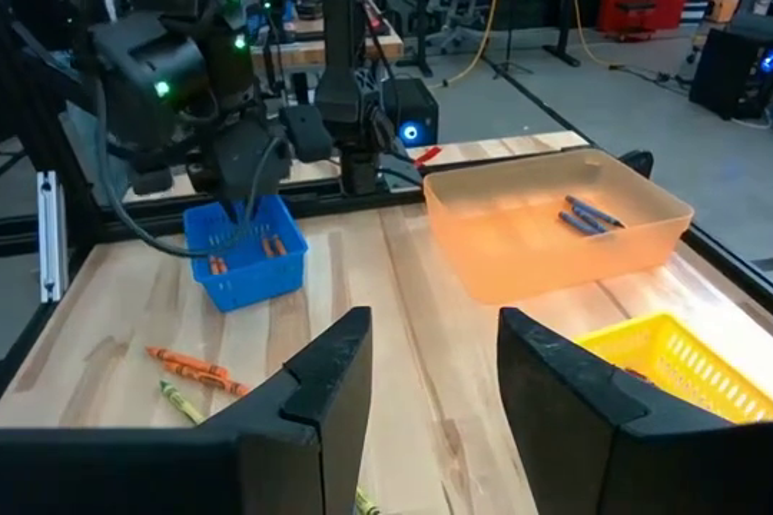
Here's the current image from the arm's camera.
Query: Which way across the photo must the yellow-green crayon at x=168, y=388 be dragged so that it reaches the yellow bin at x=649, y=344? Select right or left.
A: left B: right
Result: B
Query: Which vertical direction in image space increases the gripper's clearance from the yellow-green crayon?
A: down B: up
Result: B
